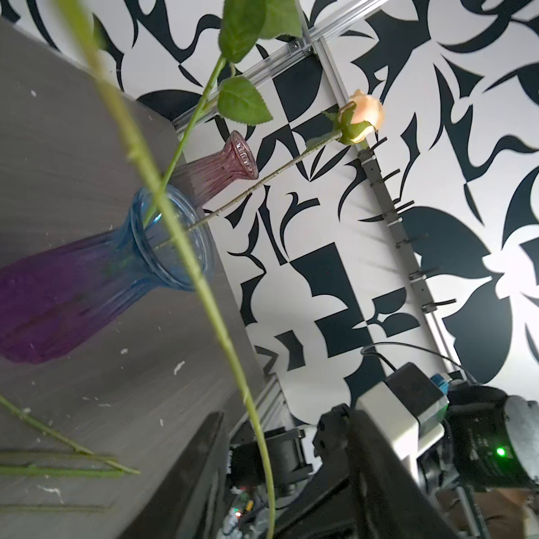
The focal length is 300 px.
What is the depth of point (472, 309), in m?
0.714
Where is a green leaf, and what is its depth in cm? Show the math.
Location: (242, 107)
Edge pixels: (227, 79), (251, 124)
Size in the image = √((251 - 227)² + (124 - 79)²) = 51 px
Real size ≈ 4.2 cm
Depth = focal length · real size / size in the image = 300 · 4.2 / 51 = 24.7 cm
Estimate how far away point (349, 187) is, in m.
0.782
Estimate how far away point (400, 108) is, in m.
0.746
